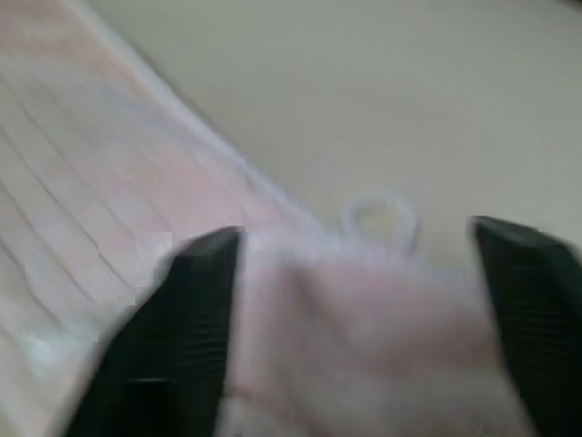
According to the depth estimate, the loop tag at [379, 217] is 184mm from the camera.
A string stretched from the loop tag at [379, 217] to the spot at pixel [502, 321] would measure 99mm.
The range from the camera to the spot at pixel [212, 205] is 179mm.
